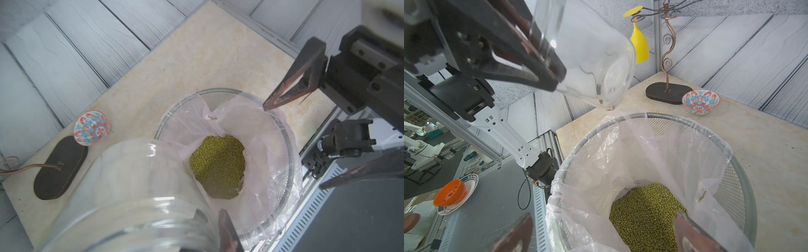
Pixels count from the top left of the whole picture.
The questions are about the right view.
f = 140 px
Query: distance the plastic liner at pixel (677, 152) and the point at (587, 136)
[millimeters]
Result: 162 millimeters
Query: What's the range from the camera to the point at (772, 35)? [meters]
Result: 0.416 meters
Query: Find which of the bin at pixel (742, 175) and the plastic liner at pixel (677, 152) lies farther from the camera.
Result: the plastic liner
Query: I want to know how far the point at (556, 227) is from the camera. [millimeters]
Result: 169 millimeters
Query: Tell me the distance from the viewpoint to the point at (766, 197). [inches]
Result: 13.2 inches
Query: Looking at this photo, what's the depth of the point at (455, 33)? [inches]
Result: 3.8 inches
